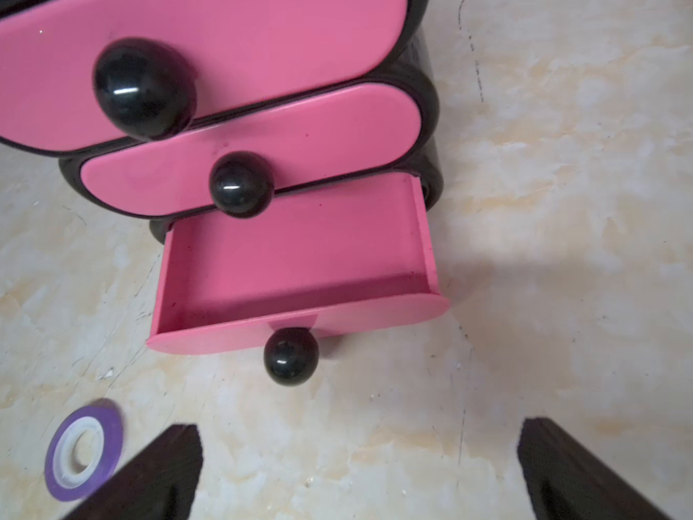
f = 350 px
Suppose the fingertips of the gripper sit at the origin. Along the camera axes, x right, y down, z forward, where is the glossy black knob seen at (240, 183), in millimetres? [-55, -81, 71]
